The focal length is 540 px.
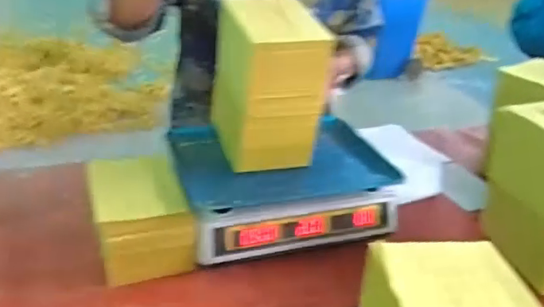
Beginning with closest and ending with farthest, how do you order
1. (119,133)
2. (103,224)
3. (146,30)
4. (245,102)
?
(103,224) → (245,102) → (146,30) → (119,133)

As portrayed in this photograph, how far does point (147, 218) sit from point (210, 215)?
0.085 m

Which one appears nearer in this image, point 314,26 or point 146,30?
point 314,26

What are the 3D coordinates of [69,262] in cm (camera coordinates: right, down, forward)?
(-28.0, 15.1, 74.1)

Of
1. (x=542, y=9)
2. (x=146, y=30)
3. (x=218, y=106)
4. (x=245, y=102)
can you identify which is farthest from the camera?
(x=542, y=9)

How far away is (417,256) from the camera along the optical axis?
0.467 m

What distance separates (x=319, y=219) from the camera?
2.555 feet

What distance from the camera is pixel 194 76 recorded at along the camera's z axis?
3.571 ft

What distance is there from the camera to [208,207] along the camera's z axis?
0.728m

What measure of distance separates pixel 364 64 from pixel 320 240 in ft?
1.745

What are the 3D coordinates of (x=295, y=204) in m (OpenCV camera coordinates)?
(0.035, 0.075, 0.794)

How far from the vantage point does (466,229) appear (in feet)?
2.992

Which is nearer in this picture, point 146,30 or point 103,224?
point 103,224

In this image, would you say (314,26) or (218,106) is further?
(218,106)

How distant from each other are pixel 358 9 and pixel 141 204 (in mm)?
685

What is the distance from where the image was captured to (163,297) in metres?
0.685

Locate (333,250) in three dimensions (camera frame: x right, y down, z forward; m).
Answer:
(0.088, 0.139, 0.763)

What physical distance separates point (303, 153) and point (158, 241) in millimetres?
253

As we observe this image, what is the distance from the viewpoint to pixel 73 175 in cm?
86.8

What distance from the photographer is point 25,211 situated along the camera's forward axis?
819 millimetres

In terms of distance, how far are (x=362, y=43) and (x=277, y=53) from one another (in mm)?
503

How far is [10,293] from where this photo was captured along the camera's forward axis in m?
0.686

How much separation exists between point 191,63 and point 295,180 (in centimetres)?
38.9
